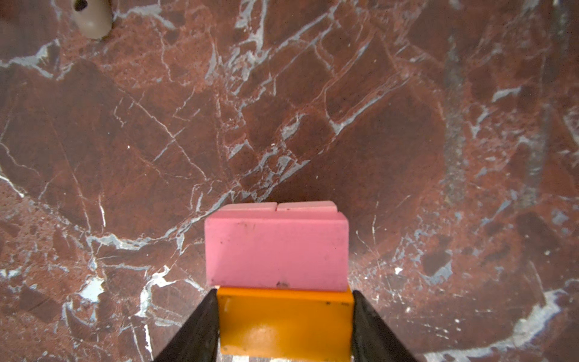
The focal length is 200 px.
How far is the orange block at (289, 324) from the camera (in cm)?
8.3
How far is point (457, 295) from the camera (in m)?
0.125
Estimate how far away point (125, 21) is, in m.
0.126
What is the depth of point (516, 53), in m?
0.111
